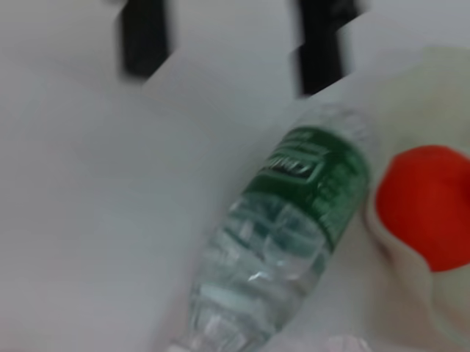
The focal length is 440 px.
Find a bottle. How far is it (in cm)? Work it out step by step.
Location: (266, 256)
Endpoints: (228, 212), (325, 268)
Size in pixels = sqrt((325 - 228)^2 + (268 - 212)^2) = 112 px
Actual size: about 5.7 cm
Depth = focal length * actual size / size in pixels = 440 * 5.7 / 112 = 22.4 cm
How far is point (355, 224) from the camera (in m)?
0.308
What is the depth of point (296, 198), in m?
0.222
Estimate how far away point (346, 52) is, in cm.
36.0
